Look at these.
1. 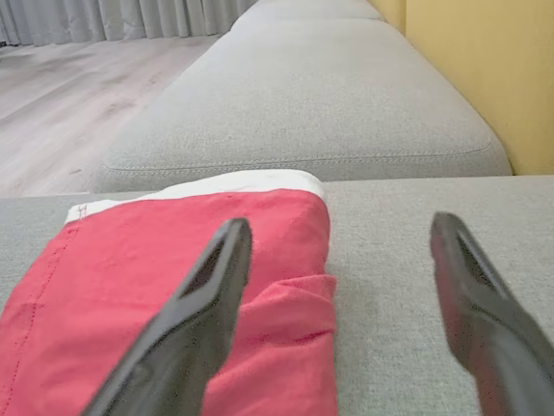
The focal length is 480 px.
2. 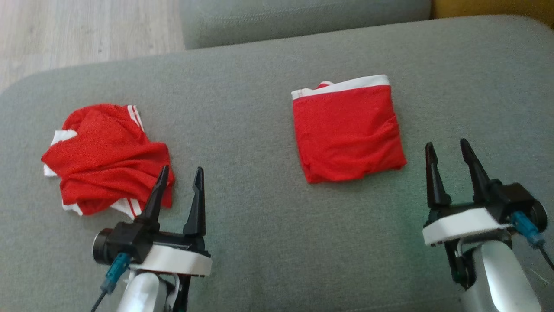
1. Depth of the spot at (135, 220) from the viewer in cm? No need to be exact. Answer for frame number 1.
about 27 cm
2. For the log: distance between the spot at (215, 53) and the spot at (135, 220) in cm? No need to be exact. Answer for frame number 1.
about 91 cm
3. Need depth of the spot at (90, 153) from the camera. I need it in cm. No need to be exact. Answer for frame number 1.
about 163 cm
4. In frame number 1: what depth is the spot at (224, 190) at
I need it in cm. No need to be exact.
about 27 cm
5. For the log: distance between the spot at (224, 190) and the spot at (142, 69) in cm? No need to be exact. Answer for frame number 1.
about 263 cm
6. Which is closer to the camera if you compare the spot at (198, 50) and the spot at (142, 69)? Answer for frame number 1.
the spot at (142, 69)
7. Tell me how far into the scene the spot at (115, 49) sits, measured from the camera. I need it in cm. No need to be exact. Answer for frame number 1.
about 337 cm
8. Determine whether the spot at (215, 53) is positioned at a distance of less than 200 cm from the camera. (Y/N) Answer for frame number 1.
Y
